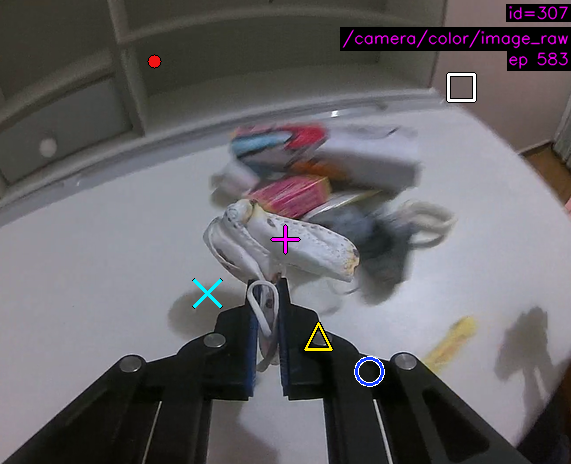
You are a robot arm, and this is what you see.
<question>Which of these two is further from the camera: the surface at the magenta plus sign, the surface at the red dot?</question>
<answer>surface at the red dot</answer>
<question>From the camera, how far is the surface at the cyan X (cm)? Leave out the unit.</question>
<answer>16.9</answer>
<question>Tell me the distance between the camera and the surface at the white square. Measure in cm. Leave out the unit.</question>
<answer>66.6</answer>
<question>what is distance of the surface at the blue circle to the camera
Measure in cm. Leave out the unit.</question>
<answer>7.2</answer>
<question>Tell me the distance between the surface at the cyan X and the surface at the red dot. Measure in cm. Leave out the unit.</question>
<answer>36.9</answer>
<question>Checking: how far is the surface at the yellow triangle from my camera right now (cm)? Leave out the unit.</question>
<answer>8.1</answer>
